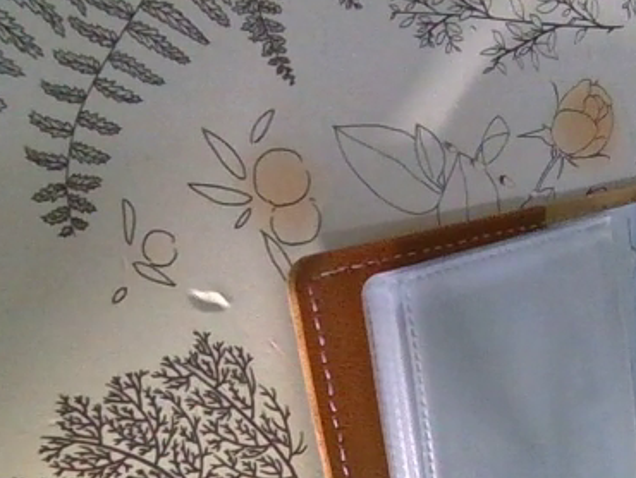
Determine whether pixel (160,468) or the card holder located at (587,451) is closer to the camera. pixel (160,468)
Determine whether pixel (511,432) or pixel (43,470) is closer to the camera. pixel (43,470)
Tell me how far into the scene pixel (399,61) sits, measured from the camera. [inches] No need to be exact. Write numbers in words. five inches
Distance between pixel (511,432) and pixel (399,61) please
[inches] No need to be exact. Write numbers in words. three inches
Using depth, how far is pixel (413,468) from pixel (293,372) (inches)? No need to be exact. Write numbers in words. one inch
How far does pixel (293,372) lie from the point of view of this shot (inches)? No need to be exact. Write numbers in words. five inches
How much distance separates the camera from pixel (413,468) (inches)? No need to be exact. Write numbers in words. five inches
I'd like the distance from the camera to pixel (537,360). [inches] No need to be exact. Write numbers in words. five inches
